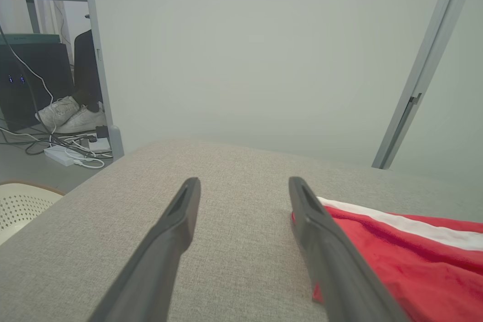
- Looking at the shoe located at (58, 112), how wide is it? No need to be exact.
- 12 cm
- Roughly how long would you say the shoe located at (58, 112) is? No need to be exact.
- 22 cm
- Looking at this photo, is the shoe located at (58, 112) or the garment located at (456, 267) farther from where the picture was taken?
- the shoe
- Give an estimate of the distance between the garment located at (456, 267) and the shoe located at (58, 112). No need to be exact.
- 175 cm
